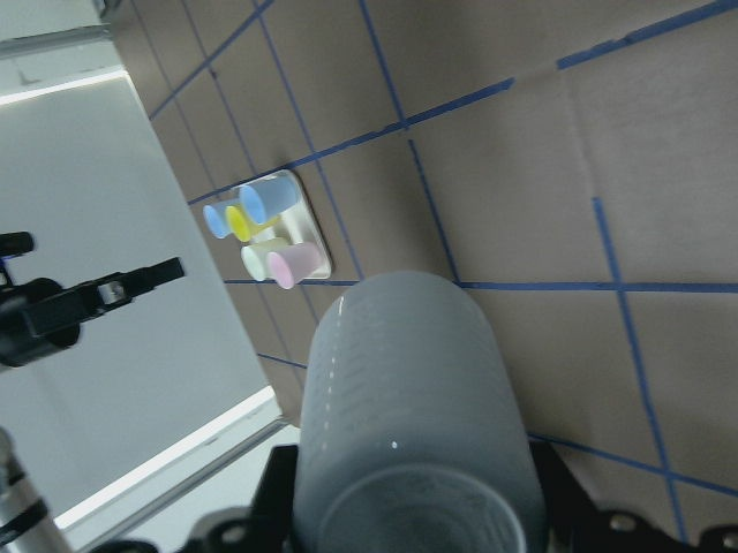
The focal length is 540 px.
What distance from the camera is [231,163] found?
114.9cm

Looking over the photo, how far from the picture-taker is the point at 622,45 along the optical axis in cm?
47.2

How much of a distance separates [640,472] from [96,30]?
151.9 cm

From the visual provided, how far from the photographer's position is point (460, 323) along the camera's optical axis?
172 mm

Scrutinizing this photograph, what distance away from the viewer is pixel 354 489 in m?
0.12

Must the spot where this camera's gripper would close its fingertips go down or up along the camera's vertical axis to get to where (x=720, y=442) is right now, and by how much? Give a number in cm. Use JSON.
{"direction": "down", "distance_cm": 12.0}

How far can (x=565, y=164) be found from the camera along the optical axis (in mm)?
565

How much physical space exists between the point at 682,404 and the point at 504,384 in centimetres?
53.9

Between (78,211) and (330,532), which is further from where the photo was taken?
(78,211)

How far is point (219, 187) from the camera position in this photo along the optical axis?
1.25 metres

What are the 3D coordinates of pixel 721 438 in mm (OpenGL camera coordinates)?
(377, -172, -572)

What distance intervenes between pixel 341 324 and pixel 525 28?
1.534 feet

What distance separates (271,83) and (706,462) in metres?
0.82

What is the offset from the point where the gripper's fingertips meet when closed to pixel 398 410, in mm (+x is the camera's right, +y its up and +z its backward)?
(-5, 26, 30)

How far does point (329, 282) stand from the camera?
1.07m

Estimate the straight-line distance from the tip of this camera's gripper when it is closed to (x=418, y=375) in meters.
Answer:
0.04

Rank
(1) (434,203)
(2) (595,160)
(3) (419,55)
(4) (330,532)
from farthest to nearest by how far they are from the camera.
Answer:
(1) (434,203) → (3) (419,55) → (2) (595,160) → (4) (330,532)

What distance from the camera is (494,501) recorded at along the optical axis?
124 mm

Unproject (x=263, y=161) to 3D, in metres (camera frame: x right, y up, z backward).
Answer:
(-0.208, 0.228, -1.044)

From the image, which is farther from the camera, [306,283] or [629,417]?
[306,283]

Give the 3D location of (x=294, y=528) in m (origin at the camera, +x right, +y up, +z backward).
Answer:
(-0.018, -0.059, -0.126)

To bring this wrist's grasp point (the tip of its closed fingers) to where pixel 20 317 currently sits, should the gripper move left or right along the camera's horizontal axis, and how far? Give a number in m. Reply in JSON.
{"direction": "left", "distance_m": 0.315}

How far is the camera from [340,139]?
83.4 centimetres

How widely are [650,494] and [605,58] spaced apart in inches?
21.17

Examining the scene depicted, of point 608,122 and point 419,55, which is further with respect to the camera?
point 419,55

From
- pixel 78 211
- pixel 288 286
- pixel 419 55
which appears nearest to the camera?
pixel 419 55

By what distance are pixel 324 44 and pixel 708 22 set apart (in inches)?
19.50
